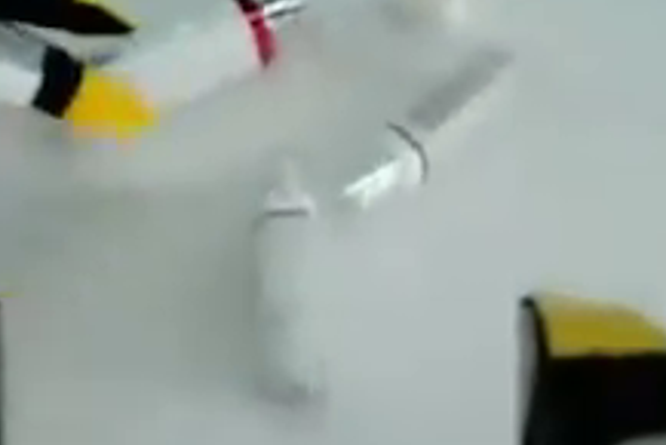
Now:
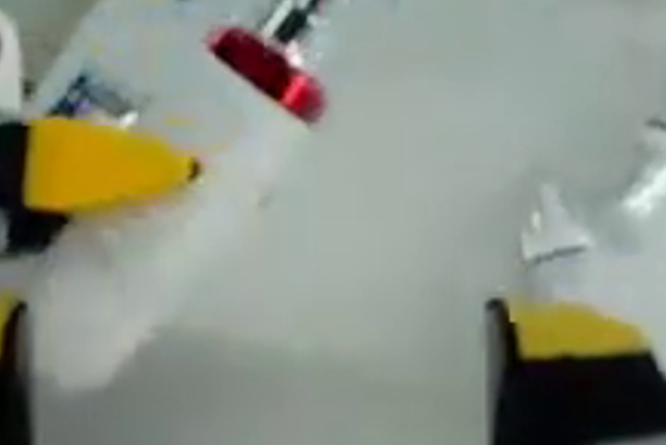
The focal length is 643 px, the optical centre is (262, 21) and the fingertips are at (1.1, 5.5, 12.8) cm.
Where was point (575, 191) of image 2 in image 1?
[311, 171]
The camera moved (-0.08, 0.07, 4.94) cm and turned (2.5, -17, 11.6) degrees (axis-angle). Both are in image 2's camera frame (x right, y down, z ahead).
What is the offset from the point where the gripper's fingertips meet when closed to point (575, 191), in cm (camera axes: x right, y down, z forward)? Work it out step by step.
Match in image 1: (311, 171)
Lens distortion: too large to triangulate
Depth ≈ 24.1 cm
Right of the camera ≈ 13.2 cm
Down from the camera ≈ 7.2 cm
Offset = (right, down, depth) - fingertips = (13.2, 7.2, 24.1) - (1.1, 5.5, 12.8) = (12.1, 1.7, 11.3) cm
Between the fingers? no
